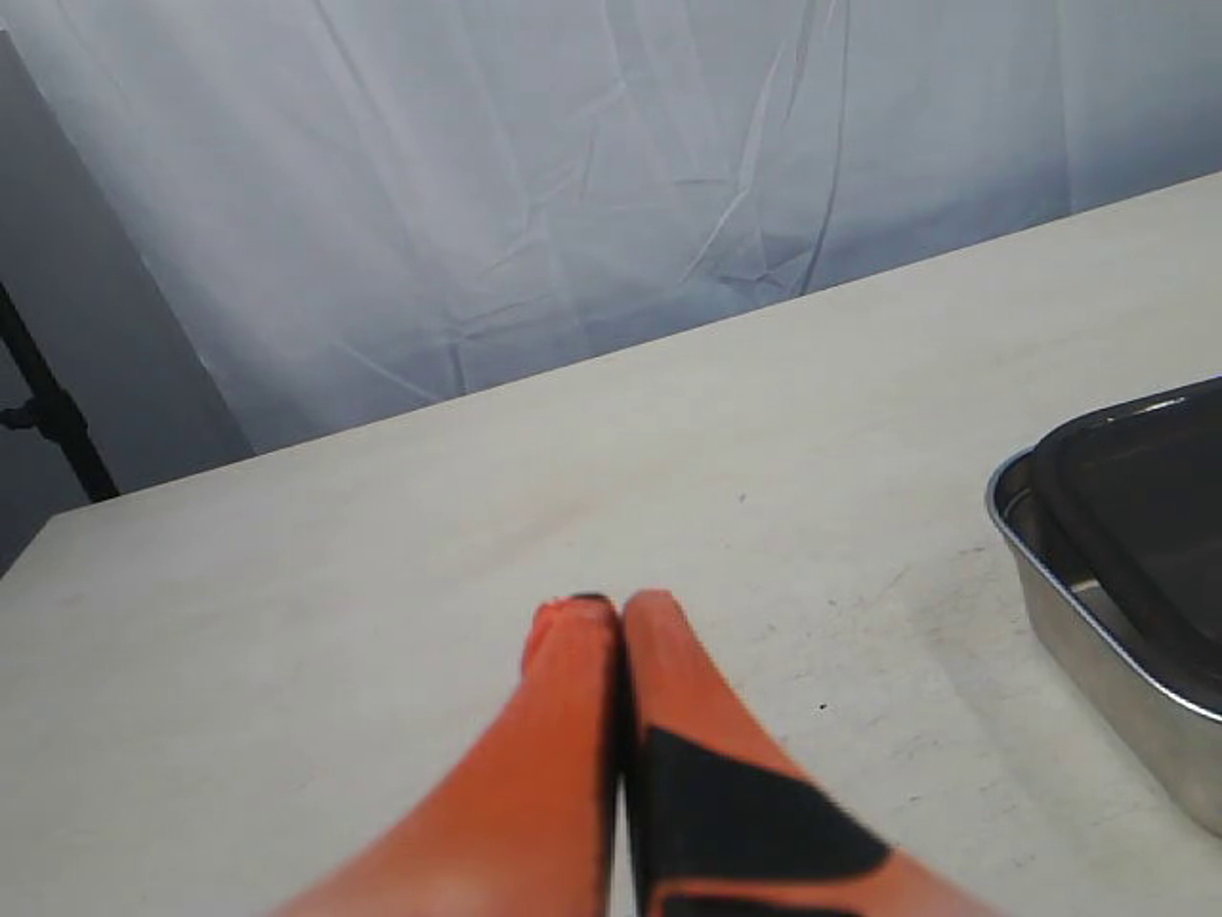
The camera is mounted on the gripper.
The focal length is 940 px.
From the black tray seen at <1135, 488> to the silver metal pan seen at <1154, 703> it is 3.7 inches.
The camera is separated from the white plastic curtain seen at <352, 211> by 27.7 inches.
